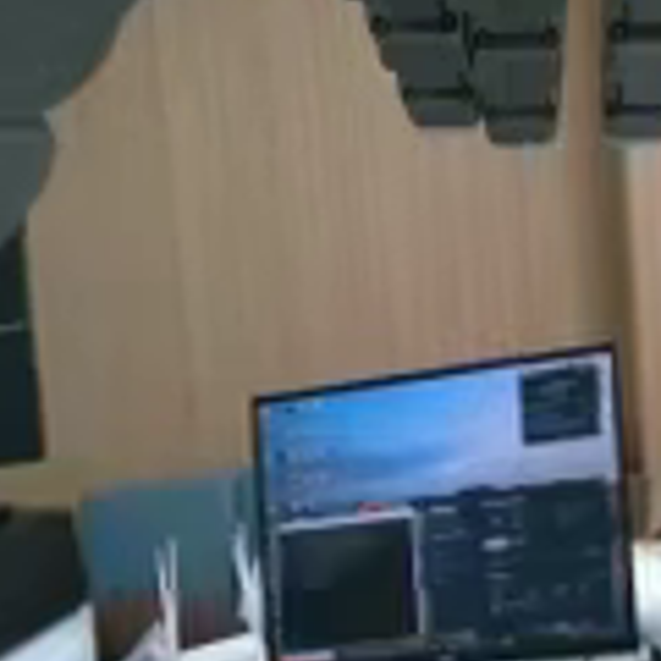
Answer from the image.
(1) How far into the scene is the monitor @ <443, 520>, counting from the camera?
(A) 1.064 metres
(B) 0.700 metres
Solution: (A) 1.064 metres
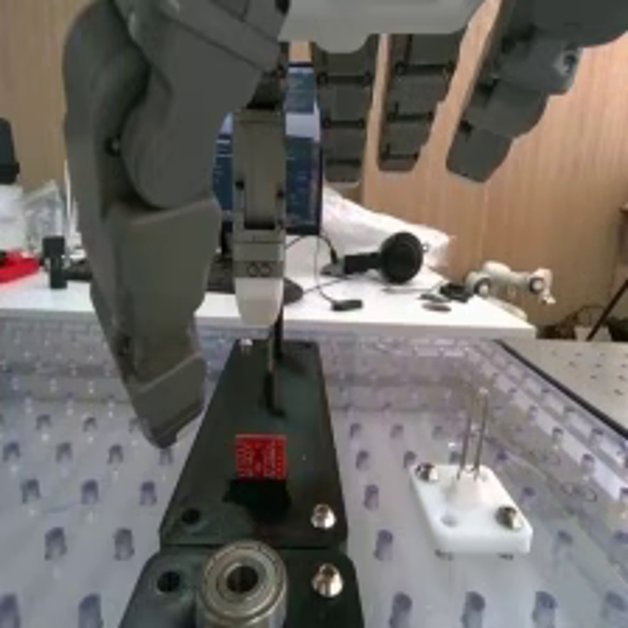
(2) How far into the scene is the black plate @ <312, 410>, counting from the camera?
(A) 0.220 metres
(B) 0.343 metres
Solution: (A) 0.220 metres
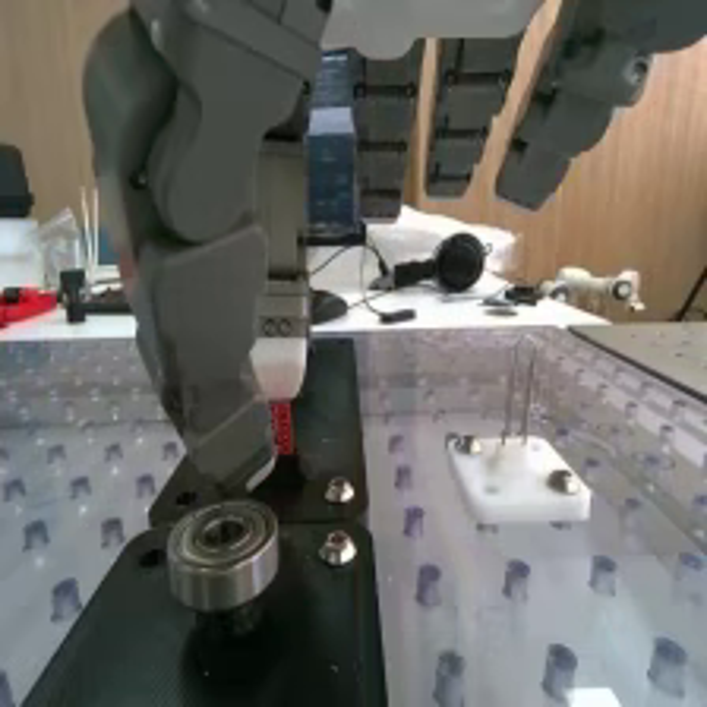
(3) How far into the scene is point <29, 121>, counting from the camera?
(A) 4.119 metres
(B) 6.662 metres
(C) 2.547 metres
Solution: (C) 2.547 metres
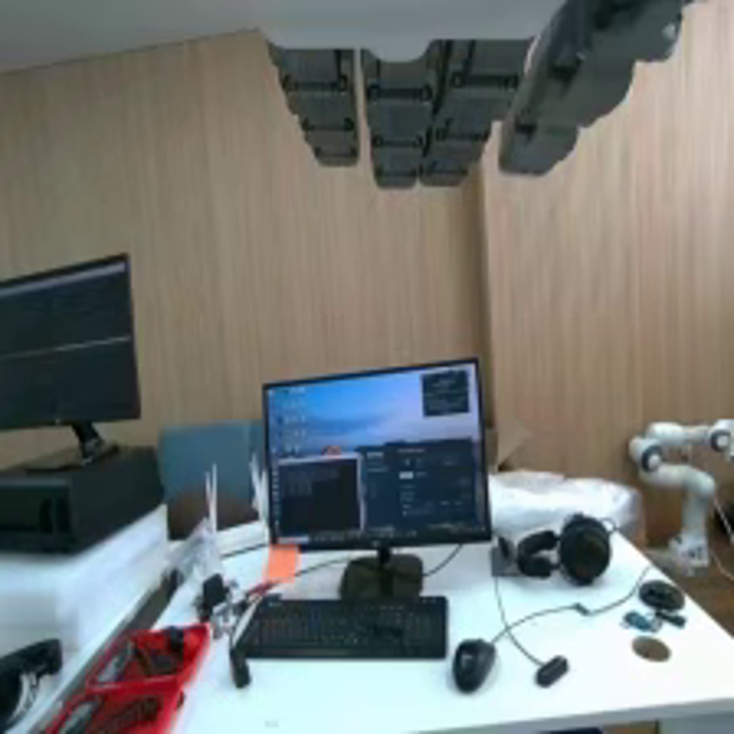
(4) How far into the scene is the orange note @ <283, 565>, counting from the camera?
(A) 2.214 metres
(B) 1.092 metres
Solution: (B) 1.092 metres
